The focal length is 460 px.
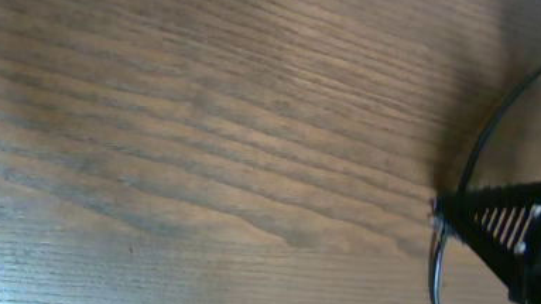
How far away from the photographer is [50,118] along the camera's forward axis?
207 millimetres

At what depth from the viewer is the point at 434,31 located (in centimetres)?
30.8

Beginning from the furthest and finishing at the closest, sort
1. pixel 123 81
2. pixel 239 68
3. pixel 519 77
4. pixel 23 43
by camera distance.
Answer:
pixel 519 77
pixel 239 68
pixel 123 81
pixel 23 43

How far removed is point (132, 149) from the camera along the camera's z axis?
0.738 ft

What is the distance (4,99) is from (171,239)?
106 millimetres

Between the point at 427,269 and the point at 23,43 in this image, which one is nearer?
the point at 23,43

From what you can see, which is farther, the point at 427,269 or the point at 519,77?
the point at 519,77

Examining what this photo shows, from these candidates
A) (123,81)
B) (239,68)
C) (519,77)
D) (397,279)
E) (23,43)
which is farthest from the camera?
(519,77)

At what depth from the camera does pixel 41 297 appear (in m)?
0.21

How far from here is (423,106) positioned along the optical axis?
1.009 feet

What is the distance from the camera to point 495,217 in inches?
11.05

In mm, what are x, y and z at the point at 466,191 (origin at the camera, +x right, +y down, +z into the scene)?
(132, 28, 329)

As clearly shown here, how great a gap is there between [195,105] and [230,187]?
4.8 centimetres

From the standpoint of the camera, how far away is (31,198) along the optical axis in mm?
204

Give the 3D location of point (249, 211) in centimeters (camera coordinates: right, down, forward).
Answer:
(-1.2, 3.3, 25.6)

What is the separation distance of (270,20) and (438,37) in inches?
4.66

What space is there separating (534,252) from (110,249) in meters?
0.21

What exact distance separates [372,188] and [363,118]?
44mm

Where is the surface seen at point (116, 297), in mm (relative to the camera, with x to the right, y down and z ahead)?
(-79, 75, 225)

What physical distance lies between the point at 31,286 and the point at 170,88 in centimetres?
11.9

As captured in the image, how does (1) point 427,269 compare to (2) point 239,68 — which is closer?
(2) point 239,68

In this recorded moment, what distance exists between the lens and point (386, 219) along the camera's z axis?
0.30m

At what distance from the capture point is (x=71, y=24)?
20.9cm
